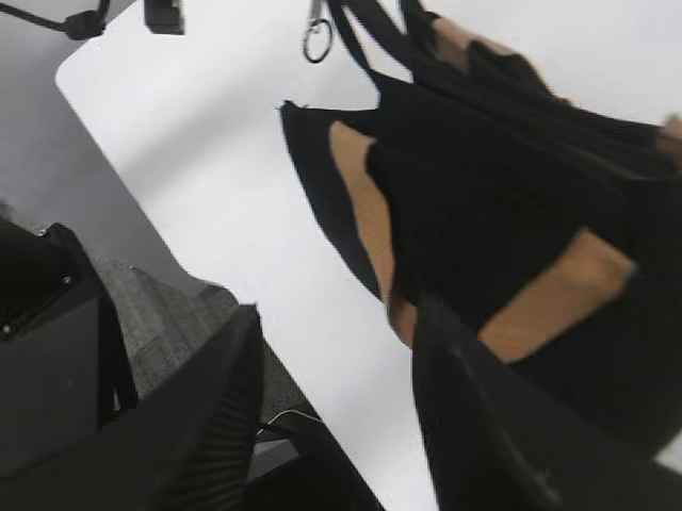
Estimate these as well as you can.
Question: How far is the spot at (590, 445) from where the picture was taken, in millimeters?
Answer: 68 mm

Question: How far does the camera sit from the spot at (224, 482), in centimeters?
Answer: 8.6 cm

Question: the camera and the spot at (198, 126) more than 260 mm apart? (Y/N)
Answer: Y

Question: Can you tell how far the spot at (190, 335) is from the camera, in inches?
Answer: 55.2 in

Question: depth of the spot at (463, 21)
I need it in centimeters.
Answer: 50.1 cm

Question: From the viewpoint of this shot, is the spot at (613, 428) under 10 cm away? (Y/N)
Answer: N

